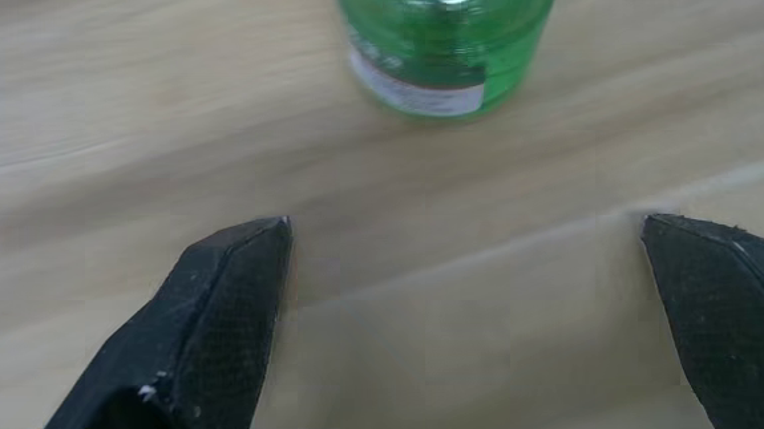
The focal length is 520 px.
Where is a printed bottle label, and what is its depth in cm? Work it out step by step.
Location: (415, 100)
Edges: (355, 71), (479, 108)
Apparent size = √((479 - 355)² + (108 - 71)²) = 129 px
True size ≈ 2.7 cm
Distance = focal length × true size / apparent size = 520 × 2.7 / 129 = 10.9 cm
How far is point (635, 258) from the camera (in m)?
0.106
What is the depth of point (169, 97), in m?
0.118
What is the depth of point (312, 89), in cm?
11.8
